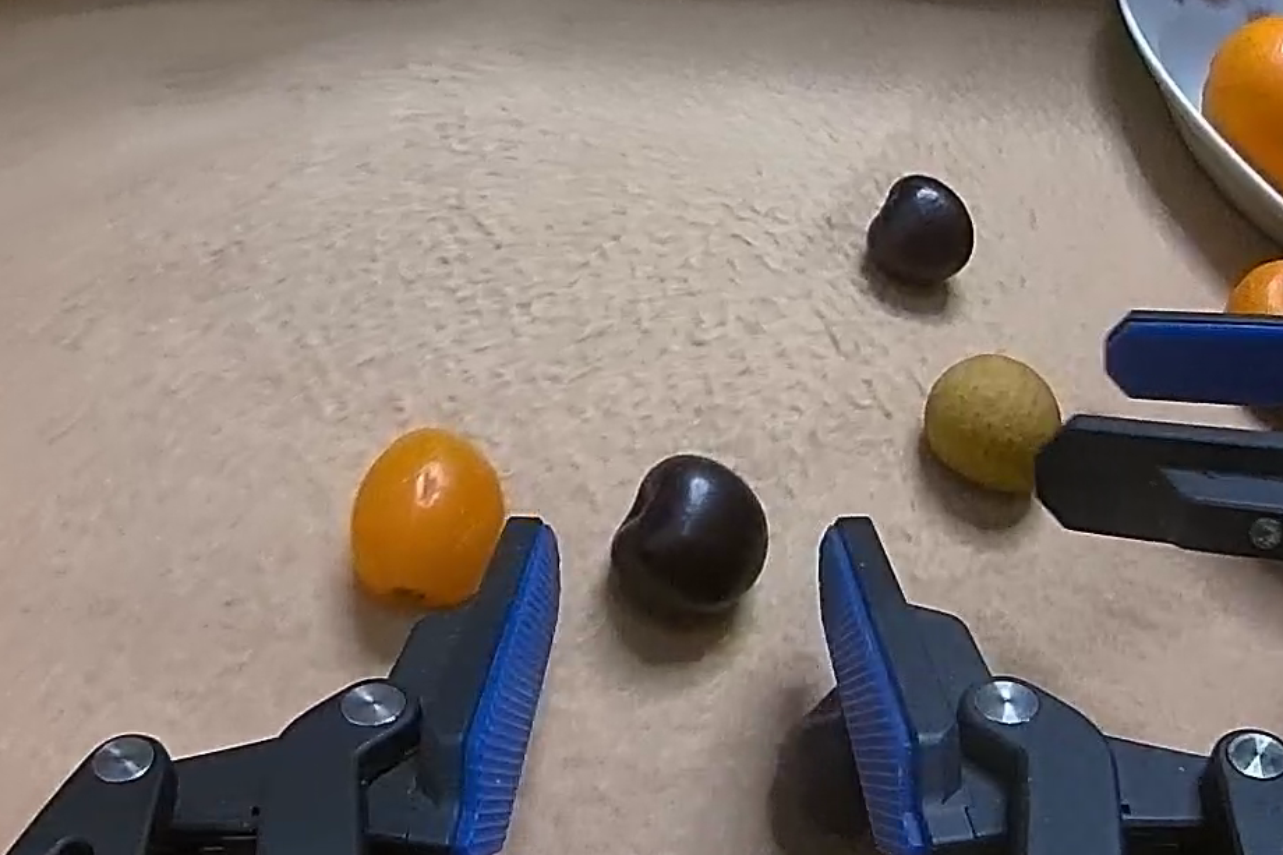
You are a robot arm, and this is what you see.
### Is the dark round fruit at (695,536) more than 40 millimeters in width? Yes or no?
No.

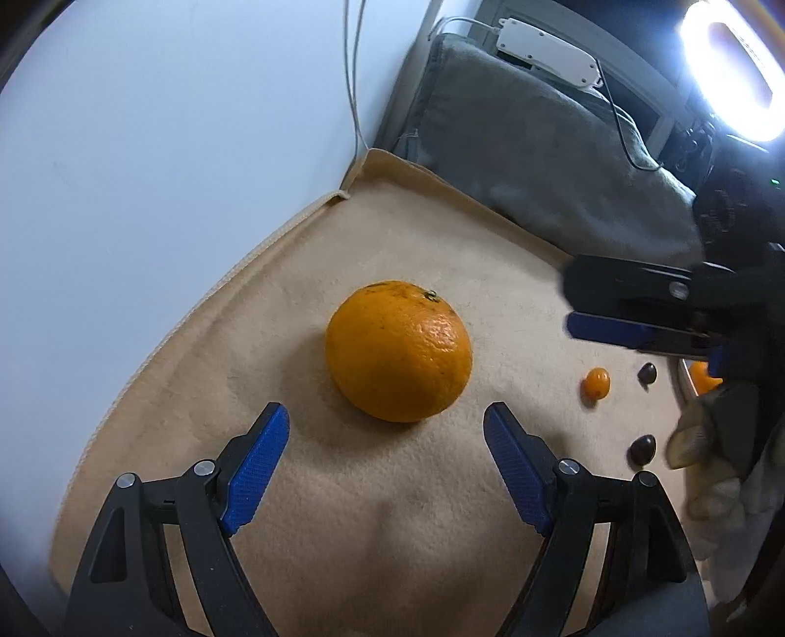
### Is the orange fruit at (396,343) more than 30 millimeters in width? Yes or no?
Yes.

